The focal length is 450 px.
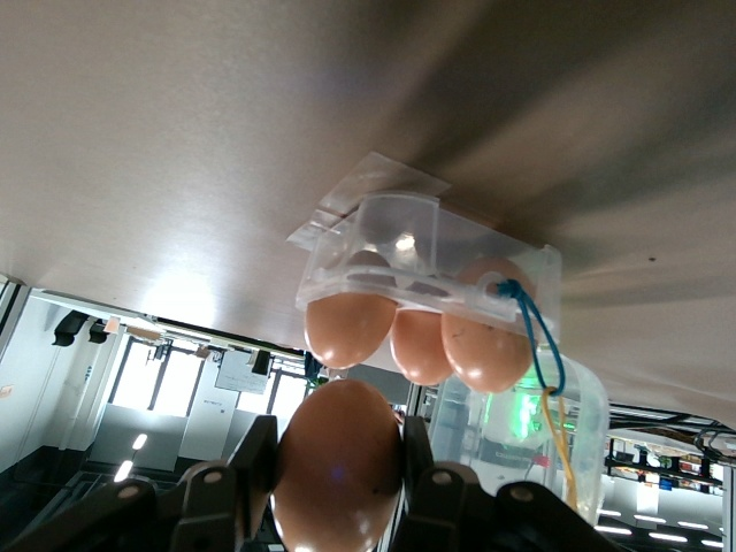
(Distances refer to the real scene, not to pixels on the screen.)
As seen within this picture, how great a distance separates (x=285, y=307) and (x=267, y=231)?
0.972 ft

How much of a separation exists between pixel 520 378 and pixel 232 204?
15.6 centimetres

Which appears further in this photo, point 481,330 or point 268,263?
point 268,263

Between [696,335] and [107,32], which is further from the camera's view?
[696,335]

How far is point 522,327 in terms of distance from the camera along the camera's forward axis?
0.563ft

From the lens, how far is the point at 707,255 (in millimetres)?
162

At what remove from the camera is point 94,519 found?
0.097 m

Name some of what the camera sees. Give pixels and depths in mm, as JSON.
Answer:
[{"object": "box", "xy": [431, 301], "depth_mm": 158}, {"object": "egg", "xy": [336, 466], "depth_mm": 136}]

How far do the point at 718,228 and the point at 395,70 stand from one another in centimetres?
11.7

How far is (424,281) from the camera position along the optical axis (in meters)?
0.155

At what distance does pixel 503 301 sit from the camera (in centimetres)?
16.4

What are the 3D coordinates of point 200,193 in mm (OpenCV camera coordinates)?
(-82, -41, 214)

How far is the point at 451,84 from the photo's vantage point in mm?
105

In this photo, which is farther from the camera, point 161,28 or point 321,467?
point 321,467

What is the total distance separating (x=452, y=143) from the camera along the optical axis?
12.9 cm

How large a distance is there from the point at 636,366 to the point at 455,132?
15.13 inches

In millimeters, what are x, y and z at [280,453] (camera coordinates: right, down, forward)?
(-30, 58, 147)

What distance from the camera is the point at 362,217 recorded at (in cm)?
17.1
